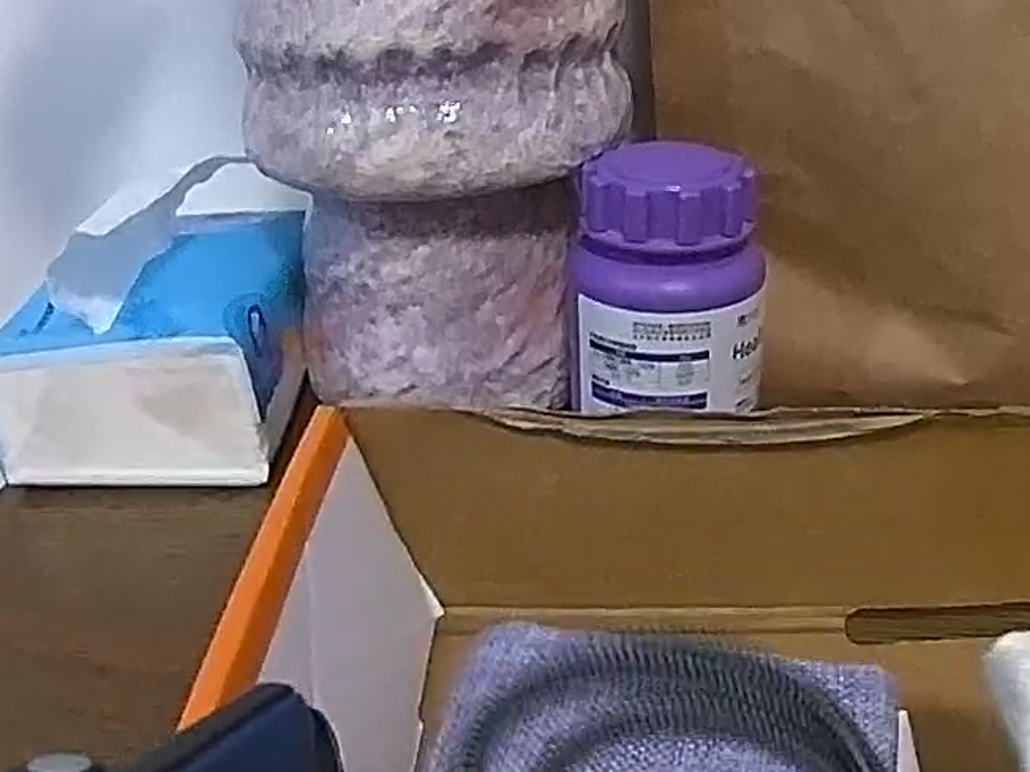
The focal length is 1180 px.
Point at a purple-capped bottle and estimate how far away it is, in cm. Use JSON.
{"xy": [667, 215], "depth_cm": 34.7}
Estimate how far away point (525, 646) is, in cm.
26.5
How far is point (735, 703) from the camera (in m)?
0.242
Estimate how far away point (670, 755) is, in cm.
23.3
